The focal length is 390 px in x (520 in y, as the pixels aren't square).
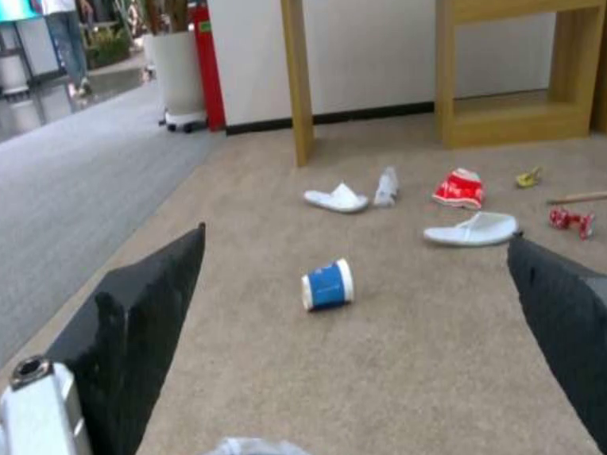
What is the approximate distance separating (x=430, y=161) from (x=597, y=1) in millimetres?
731

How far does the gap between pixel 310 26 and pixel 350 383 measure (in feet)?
5.843

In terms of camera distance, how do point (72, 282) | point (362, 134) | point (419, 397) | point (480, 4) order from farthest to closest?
point (362, 134) > point (480, 4) > point (72, 282) > point (419, 397)

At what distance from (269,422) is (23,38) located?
7361mm

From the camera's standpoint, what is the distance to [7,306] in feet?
3.875

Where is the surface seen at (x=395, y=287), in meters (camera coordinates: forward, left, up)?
(0.933, -0.227, -0.110)

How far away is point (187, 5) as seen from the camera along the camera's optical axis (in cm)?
253.4

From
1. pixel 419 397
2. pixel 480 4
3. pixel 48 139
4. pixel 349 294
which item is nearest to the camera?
pixel 419 397

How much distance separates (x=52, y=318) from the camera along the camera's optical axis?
1081mm

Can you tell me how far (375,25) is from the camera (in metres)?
2.099

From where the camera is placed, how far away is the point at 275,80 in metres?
2.249

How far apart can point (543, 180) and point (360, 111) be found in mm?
1136

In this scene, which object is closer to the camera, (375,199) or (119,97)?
(375,199)

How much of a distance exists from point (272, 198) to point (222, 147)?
0.828m

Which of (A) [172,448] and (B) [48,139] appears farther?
(B) [48,139]

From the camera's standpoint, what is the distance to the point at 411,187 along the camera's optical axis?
4.545 ft

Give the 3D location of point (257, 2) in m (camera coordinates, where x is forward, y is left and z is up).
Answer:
(2.147, 0.237, 0.904)

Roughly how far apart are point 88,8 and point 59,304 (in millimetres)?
6787

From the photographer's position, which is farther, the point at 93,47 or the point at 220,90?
the point at 93,47

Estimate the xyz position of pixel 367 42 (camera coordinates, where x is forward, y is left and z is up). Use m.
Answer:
(2.127, -0.355, 0.752)

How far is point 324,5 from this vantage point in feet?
6.955

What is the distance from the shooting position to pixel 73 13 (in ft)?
21.368

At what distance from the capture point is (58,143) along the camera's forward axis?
3.015 metres
